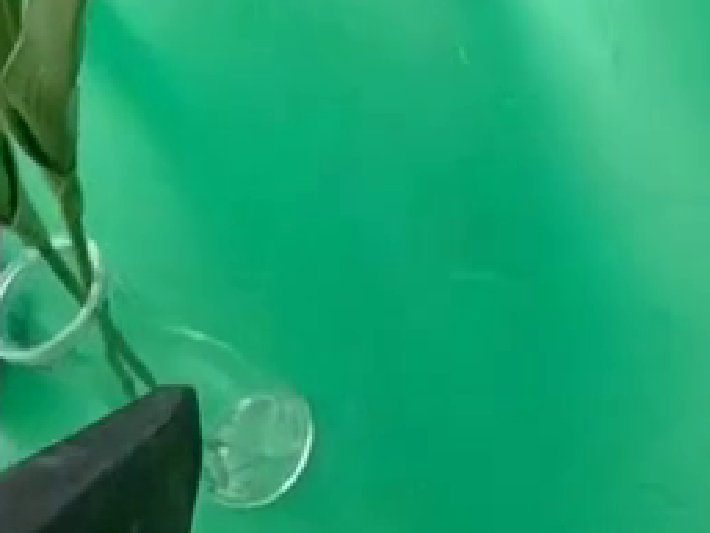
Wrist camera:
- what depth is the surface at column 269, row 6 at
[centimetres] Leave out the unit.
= 58.0
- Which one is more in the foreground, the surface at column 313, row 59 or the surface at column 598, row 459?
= surface at column 598, row 459
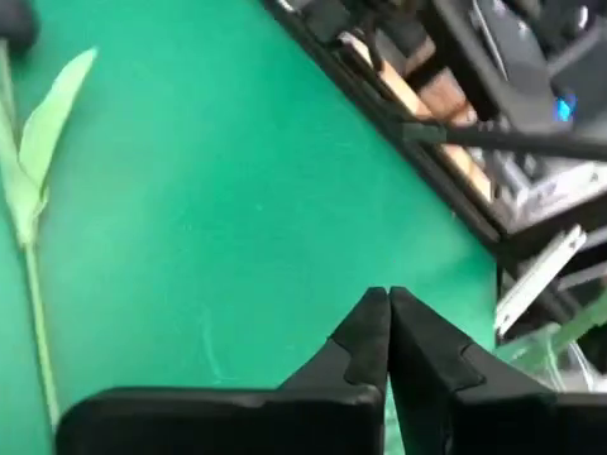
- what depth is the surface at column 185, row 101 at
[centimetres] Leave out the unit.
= 30.5
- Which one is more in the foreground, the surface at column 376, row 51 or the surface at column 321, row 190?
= surface at column 321, row 190
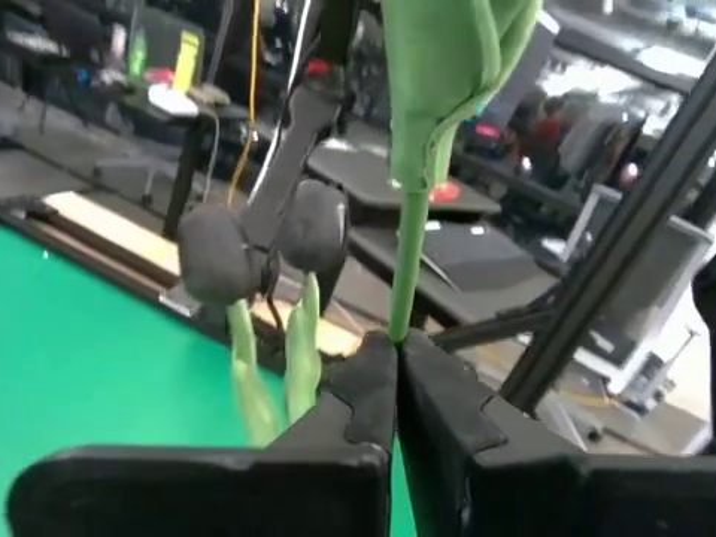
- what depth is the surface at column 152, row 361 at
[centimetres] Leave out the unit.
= 54.1
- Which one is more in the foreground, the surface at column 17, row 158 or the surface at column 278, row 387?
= surface at column 278, row 387
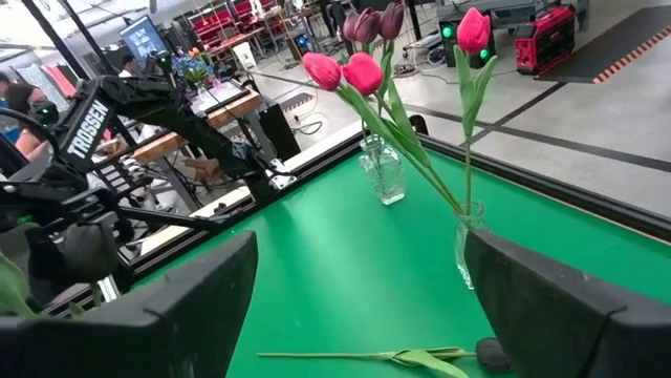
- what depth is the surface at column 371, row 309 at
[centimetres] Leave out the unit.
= 49.1
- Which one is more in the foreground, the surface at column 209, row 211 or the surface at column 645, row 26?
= surface at column 209, row 211
